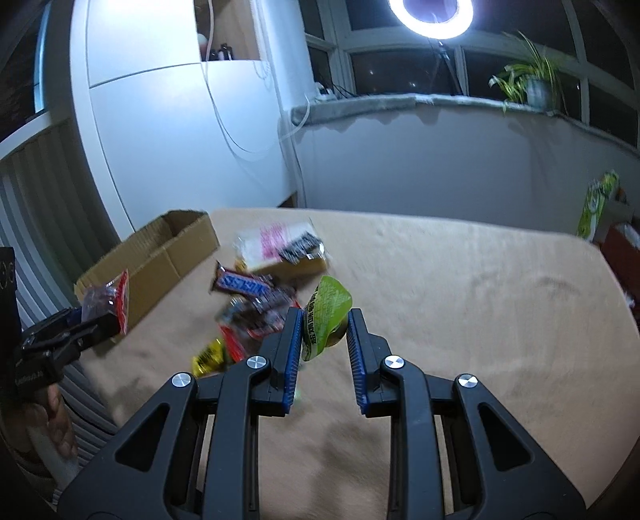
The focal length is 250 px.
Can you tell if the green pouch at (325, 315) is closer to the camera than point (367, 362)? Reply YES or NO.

NO.

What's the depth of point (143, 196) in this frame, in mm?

404 millimetres.

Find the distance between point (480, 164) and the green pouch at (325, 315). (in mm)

756 millimetres.

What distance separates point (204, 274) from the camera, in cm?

34.2 centimetres.

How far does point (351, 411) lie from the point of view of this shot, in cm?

15.9 centimetres.

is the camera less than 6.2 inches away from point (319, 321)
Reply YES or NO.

YES.

